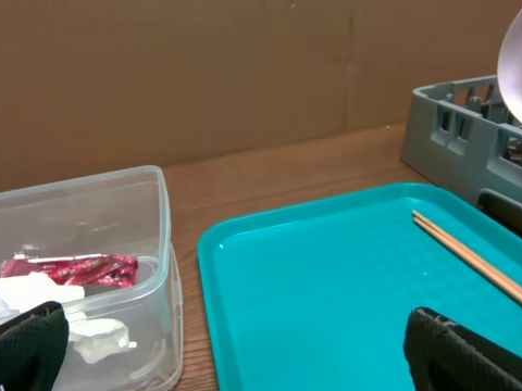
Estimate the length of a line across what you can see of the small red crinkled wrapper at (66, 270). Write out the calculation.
Physical size ≈ 11.6 cm
Endpoints: (0, 270), (136, 270)
Size in the image = 136 - 0 = 136 px
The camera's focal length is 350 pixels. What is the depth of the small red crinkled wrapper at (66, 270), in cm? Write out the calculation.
Depth = focal length × physical size / size in the image = 350 × 11.6 / 136 = 29.9 cm
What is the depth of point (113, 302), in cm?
20.0
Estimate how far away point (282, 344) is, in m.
0.28
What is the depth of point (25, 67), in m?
0.50
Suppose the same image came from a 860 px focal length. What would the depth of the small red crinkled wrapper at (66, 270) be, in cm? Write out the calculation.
Depth = focal length × physical size / size in the image = 860 × 11.6 / 136 = 73.4 cm
